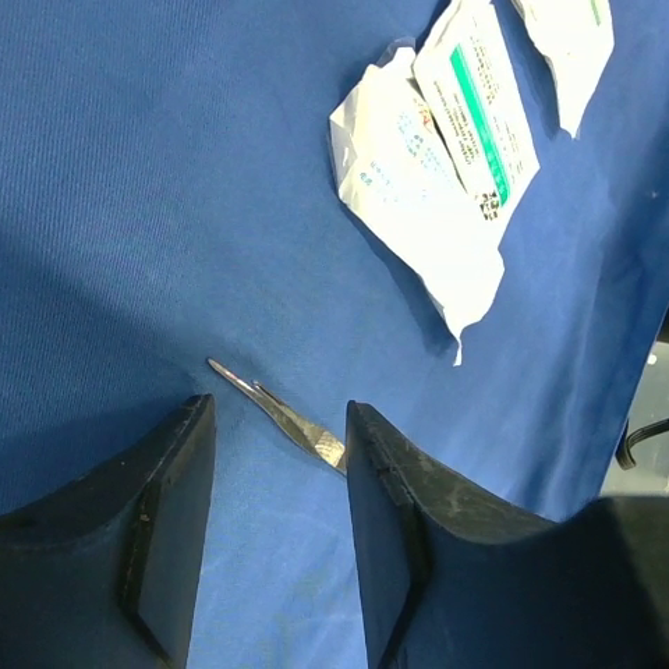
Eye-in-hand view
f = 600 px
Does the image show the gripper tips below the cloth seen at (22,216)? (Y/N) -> Y
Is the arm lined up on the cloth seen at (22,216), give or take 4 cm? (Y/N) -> N
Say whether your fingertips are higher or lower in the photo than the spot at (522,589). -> higher
